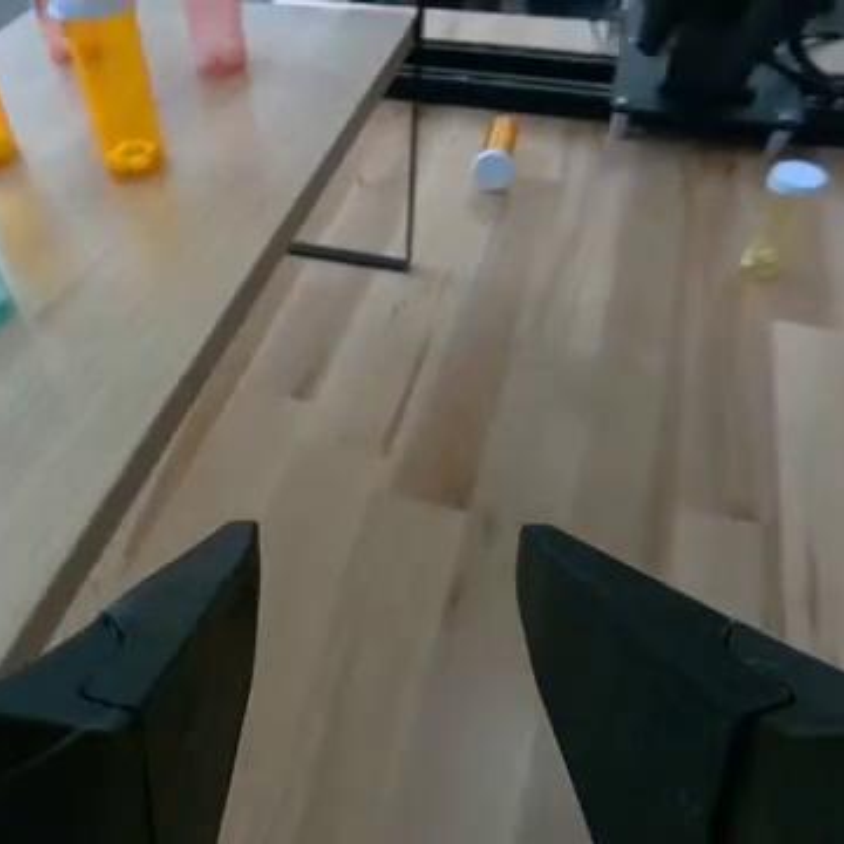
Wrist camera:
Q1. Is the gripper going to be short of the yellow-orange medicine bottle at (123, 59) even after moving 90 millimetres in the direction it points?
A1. Yes

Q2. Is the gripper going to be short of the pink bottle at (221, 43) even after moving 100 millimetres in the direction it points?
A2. Yes

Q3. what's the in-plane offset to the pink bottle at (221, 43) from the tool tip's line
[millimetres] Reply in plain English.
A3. Move the gripper 58 millimetres to the left and 99 millimetres up.

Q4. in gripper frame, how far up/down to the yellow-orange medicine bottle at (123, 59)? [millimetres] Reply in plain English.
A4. The TCP, moving up or down in the end effector's frame to center on the yellow-orange medicine bottle at (123, 59), needs to go 85 millimetres up.

